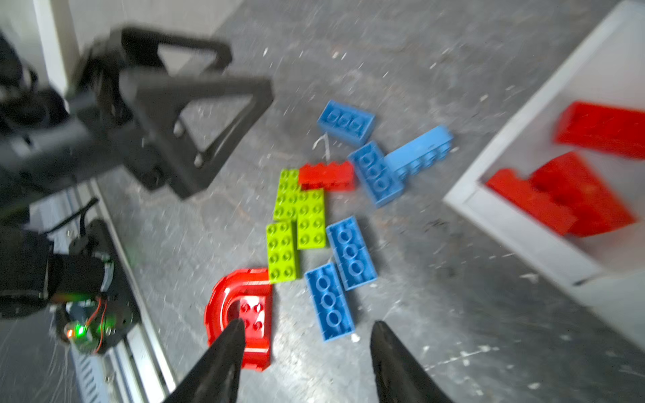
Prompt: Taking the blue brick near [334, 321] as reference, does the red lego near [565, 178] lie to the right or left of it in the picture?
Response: right

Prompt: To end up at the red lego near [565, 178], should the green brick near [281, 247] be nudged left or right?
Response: right

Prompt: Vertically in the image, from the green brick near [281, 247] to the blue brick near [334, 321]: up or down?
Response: down

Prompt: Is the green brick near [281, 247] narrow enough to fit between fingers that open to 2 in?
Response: yes

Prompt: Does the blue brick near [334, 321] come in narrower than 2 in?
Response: yes

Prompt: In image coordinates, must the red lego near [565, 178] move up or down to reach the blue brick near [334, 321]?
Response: down

